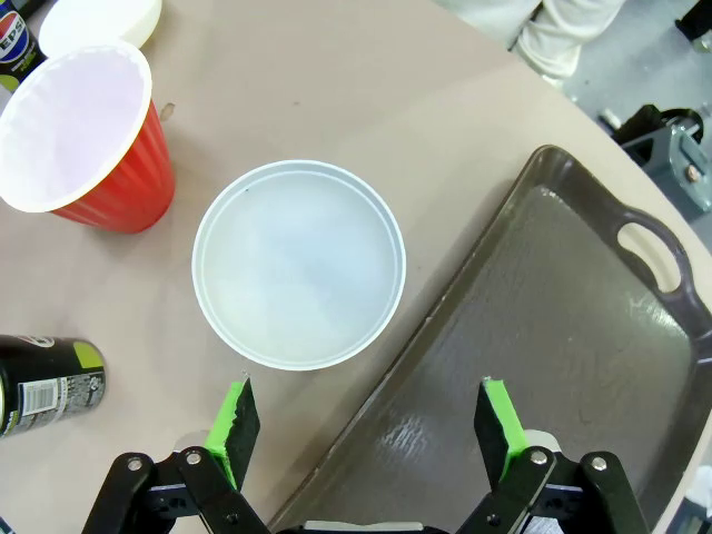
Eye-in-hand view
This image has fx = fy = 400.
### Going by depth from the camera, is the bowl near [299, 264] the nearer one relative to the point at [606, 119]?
yep

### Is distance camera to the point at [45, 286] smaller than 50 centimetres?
yep

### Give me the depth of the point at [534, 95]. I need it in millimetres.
~298 millimetres

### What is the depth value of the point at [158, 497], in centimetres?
~8.6 centimetres

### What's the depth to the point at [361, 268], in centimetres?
~24.8 centimetres

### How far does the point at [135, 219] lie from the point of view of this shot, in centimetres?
~21.6 centimetres

